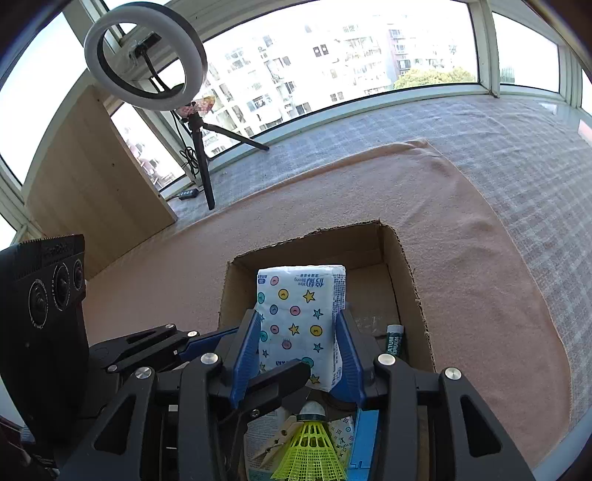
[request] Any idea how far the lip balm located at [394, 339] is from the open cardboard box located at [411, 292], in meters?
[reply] 0.047
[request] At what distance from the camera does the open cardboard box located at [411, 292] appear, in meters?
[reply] 0.159
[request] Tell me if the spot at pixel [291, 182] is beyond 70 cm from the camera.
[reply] No.
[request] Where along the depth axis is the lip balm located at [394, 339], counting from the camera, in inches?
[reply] 6.9
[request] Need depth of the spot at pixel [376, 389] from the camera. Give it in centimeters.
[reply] 6.6
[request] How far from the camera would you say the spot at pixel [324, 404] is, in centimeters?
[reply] 17.9
